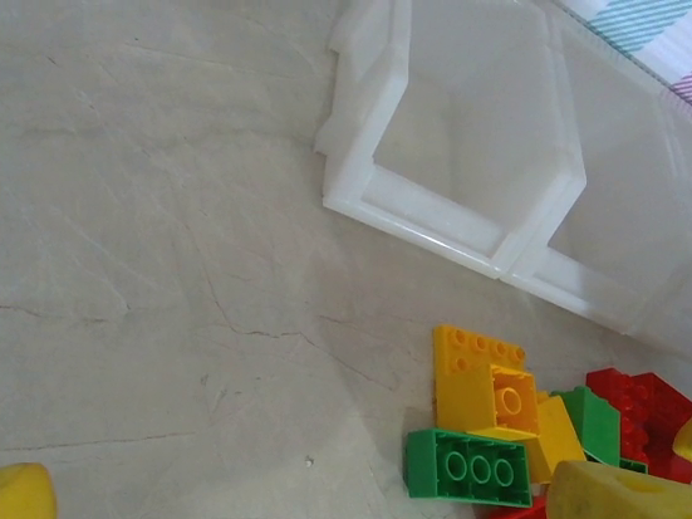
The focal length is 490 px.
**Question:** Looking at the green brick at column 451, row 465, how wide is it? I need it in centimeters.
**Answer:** 3.1 cm.

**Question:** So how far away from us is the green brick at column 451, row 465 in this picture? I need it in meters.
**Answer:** 0.241 m.

